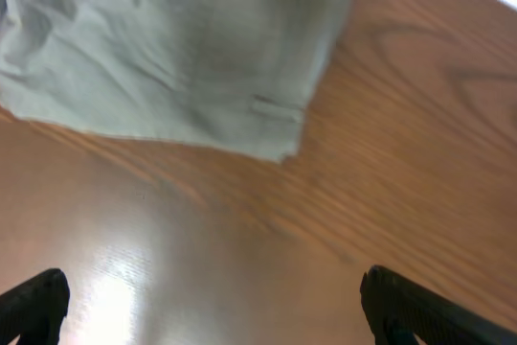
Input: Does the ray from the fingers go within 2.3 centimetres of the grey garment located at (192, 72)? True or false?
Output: false
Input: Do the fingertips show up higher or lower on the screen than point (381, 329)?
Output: higher
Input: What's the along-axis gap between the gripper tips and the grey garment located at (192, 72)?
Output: 22.1 centimetres
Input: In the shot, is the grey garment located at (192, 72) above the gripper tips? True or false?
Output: true
